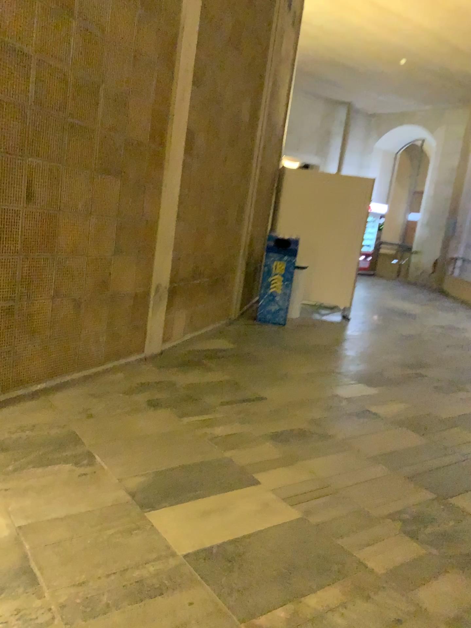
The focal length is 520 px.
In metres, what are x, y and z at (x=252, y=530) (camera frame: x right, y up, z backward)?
(0.07, -0.86, -2.01)

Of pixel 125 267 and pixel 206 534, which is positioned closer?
pixel 206 534

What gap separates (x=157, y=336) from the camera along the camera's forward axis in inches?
161

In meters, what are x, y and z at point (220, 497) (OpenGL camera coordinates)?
(-0.06, -0.81, -2.20)

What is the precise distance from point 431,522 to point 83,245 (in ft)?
7.80

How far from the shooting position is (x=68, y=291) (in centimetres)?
312

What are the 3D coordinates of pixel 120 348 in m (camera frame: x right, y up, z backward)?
(-0.82, -0.30, -3.73)

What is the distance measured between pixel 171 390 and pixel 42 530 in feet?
5.41

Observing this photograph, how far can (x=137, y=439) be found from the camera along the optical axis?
2660 millimetres

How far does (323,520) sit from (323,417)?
122 cm

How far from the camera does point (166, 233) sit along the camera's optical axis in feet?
12.8

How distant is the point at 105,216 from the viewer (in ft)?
10.8

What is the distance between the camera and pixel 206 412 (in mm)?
3156

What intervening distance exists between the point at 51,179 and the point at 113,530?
185 centimetres

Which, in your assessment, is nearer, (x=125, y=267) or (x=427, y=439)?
(x=427, y=439)

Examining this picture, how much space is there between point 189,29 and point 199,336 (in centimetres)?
251

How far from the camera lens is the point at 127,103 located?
128 inches

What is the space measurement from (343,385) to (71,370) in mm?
2043

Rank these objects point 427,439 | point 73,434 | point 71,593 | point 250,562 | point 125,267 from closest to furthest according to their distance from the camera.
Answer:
point 71,593 < point 250,562 < point 73,434 < point 427,439 < point 125,267

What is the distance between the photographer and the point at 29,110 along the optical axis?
8.57 ft

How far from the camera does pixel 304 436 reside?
297 centimetres

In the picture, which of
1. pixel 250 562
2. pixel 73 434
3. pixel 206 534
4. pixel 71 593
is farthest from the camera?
pixel 73 434

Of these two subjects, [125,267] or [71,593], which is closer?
[71,593]
